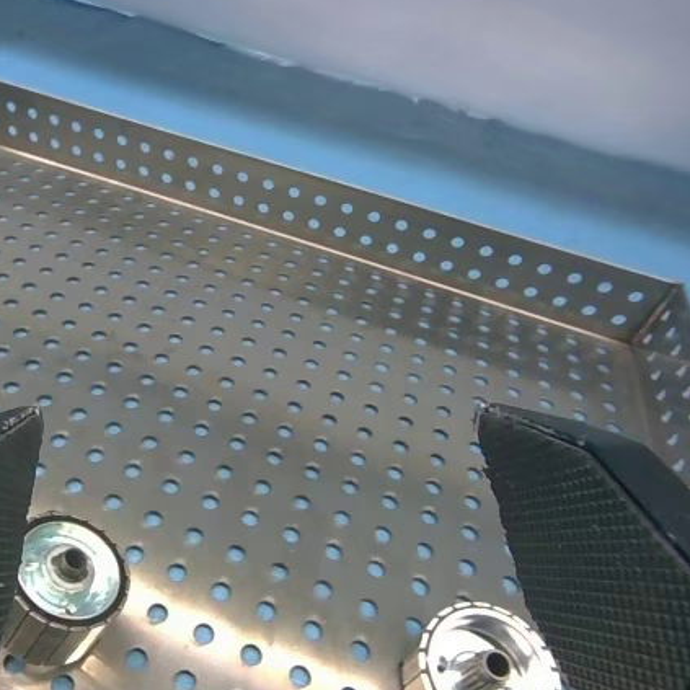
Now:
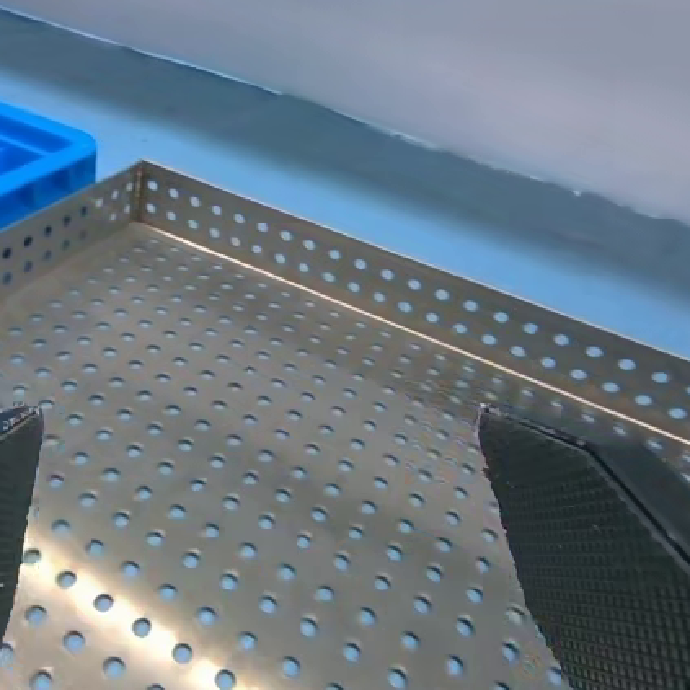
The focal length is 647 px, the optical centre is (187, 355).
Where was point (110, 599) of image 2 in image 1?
out of view
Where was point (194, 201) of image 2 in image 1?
[36, 113]
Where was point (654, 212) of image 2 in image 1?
[485, 115]
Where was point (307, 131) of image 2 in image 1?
[161, 51]
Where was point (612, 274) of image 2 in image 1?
[442, 168]
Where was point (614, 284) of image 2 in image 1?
[443, 176]
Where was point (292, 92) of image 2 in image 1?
[146, 13]
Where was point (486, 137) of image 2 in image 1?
[333, 50]
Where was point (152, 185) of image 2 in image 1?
out of view
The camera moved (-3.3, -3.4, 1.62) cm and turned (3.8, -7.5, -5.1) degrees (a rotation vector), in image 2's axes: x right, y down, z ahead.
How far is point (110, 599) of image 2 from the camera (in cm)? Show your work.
Same point in image 1: out of view, so can't triangulate
Depth by eye ~ 22.7 cm
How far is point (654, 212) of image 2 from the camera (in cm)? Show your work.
Same point in image 1: (485, 115)
Lens distortion: too large to triangulate
Depth by eye ~ 56.5 cm
